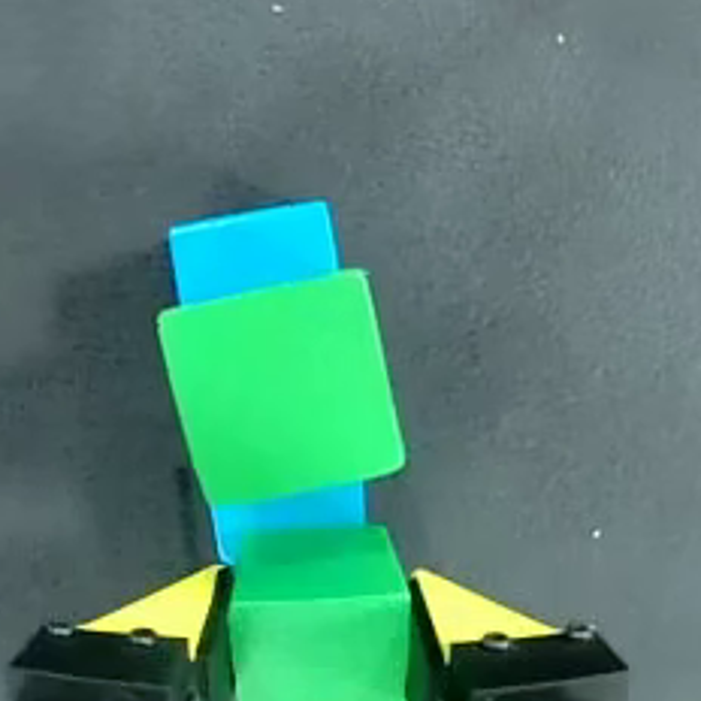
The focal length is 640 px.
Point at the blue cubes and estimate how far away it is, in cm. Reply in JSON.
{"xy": [255, 252], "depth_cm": 11.6}
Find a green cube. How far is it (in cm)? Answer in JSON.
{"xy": [321, 657], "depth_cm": 9.8}
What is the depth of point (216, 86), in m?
0.141
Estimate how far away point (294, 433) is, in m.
0.089
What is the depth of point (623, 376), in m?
0.159
